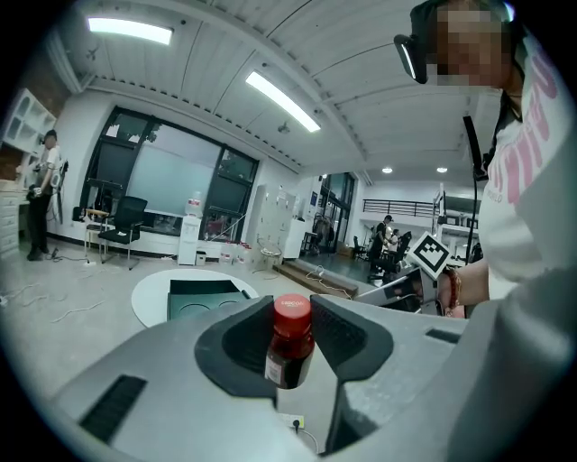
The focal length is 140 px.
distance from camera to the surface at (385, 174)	5.65 metres
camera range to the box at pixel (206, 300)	0.33 metres
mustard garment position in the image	mustard garment not found
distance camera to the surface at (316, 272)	2.86 metres
